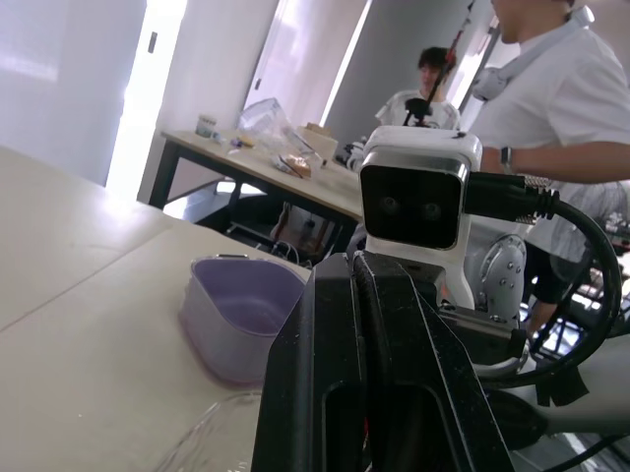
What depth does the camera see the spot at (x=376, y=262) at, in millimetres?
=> 80 millimetres
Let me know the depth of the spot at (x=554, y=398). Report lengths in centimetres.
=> 27.8 centimetres
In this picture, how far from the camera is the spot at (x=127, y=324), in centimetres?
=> 40.5 centimetres
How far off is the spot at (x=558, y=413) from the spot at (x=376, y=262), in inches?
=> 11.2 inches
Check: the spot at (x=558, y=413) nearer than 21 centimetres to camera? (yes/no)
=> no
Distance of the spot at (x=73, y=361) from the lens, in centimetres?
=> 33.8 centimetres
